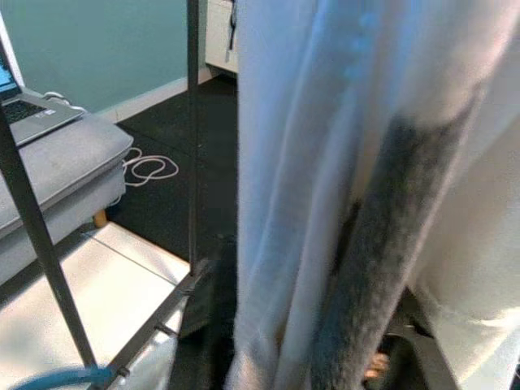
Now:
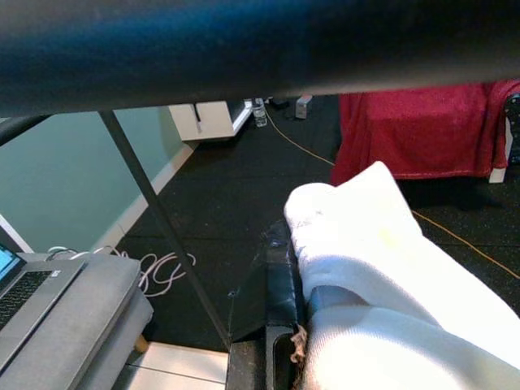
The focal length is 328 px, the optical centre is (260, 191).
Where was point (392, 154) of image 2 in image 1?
hidden
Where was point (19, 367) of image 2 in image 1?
out of view
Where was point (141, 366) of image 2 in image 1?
[94, 238]
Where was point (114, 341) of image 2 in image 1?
[82, 198]
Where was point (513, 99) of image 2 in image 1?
out of view
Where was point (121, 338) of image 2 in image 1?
[89, 199]
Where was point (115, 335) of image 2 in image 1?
[85, 193]
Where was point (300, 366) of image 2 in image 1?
on the gripper
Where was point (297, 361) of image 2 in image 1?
on the gripper
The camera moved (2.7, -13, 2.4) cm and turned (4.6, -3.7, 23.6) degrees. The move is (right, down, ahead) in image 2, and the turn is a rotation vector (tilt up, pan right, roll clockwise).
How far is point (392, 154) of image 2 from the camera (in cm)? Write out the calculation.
Match in image 1: hidden, so can't triangulate
Estimated depth ≈ 107.8 cm
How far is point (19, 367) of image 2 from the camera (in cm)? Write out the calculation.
Match in image 1: out of view, so can't triangulate
Estimated depth ≈ 67.7 cm
